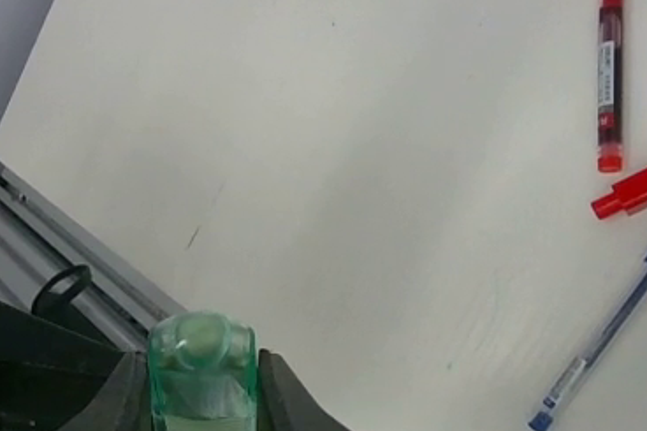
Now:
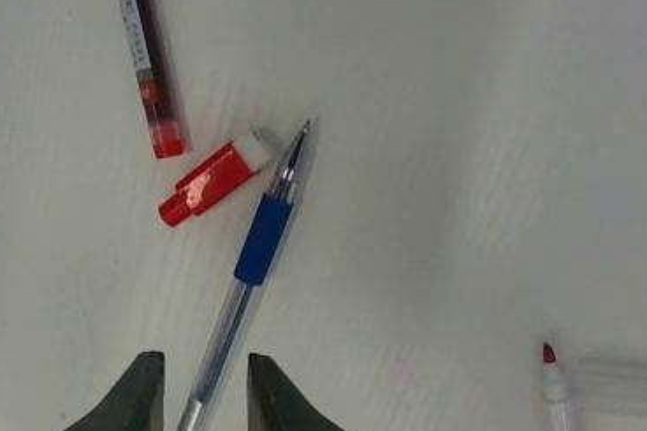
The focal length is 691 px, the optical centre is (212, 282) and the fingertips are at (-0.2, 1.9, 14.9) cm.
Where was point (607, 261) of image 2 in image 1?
out of view
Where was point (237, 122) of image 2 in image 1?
out of view
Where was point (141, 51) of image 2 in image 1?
[608, 93]
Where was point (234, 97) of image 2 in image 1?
out of view
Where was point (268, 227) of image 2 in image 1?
out of view
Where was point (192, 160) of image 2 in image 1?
[629, 172]
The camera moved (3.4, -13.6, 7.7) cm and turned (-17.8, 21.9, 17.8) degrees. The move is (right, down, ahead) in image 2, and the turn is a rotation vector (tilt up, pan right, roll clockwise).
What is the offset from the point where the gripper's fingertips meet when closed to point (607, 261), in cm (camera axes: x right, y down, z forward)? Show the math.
In image 1: out of view, so can't triangulate
Estimated depth ≈ 19.9 cm
Right of the camera = (x − centre x) × depth ÷ focal length = (607 − 212) × 19.9 ÷ 691 = 11.4 cm
Down from the camera = (y − centre y) × depth ÷ focal length = (261 − 282) × 19.9 ÷ 691 = -0.6 cm
From the fingertips = (right, down, depth) − fingertips = (11.4, -0.6, 19.9) − (-0.2, 1.9, 14.9) = (11.6, -2.5, 5.0) cm
Would the fingertips close on that exact spot? no
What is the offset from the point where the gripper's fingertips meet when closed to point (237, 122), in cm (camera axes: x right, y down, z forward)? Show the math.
In image 1: out of view, so can't triangulate
Estimated depth ≈ 21.8 cm
Right of the camera = (x − centre x) × depth ÷ focal length = (237 − 212) × 21.8 ÷ 691 = 0.8 cm
Down from the camera = (y − centre y) × depth ÷ focal length = (122 − 282) × 21.8 ÷ 691 = -5.0 cm
From the fingertips = (right, down, depth) − fingertips = (0.8, -5.0, 21.8) − (-0.2, 1.9, 14.9) = (1.0, -6.9, 6.9) cm
Would the fingertips close on that exact spot? no
